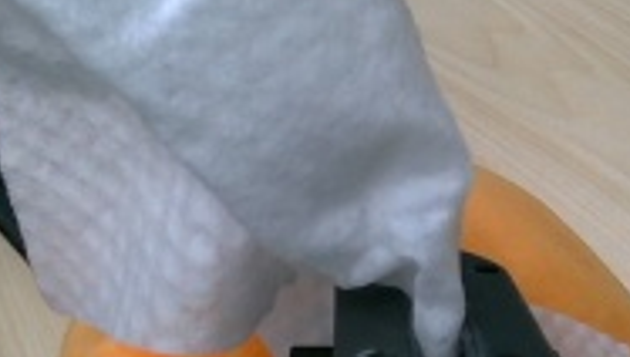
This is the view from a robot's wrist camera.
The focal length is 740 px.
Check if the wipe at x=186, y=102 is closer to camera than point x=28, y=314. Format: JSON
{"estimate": true}
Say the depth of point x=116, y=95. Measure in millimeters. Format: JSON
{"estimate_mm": 91}
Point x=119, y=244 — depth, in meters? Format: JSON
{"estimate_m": 0.105}
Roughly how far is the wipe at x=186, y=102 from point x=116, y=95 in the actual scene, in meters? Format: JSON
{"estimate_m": 0.015}
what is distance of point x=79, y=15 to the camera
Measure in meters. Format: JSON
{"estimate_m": 0.077}
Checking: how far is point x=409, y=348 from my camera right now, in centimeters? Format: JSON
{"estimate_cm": 7.7}
